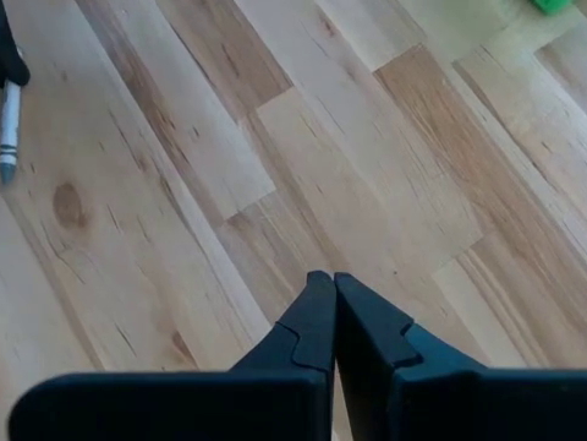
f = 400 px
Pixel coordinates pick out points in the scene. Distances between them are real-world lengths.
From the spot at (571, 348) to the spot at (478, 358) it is 5.0 centimeters.
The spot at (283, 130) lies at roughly 23.8 centimeters from the camera.
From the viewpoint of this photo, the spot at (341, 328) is 8.7 centimeters away.
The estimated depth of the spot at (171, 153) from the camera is 23.9 centimeters.
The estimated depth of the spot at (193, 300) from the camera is 22.0 centimeters.
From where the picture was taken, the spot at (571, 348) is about 20.5 centimeters away.
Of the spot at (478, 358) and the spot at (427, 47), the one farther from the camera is the spot at (427, 47).
